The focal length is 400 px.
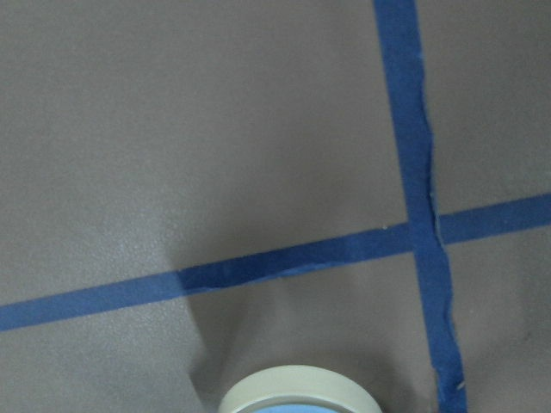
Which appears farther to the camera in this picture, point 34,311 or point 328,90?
point 34,311

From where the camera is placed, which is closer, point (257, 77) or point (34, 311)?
point (257, 77)

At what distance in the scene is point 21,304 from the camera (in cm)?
15.5

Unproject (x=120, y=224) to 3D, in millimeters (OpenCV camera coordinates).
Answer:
(-55, 5, 143)

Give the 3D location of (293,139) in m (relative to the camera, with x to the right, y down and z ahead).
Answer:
(0.006, -0.022, 0.129)

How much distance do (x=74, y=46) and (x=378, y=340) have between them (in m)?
0.143

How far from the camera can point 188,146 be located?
132 mm

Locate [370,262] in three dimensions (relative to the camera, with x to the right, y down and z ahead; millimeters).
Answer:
(33, 19, 139)

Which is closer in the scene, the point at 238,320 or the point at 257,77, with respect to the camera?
the point at 257,77

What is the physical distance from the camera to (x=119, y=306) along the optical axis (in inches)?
6.01

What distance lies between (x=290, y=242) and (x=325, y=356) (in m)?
0.049

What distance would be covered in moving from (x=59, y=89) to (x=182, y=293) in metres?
0.081

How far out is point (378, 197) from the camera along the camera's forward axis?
0.133m

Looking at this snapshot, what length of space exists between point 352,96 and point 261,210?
47 millimetres

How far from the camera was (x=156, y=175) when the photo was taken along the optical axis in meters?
0.137

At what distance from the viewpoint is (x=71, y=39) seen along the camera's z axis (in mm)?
123

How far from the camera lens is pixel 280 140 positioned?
130 millimetres

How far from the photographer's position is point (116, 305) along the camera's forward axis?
15.2 cm

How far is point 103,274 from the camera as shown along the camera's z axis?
0.488 ft

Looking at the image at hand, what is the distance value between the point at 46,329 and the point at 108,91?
9.9 centimetres
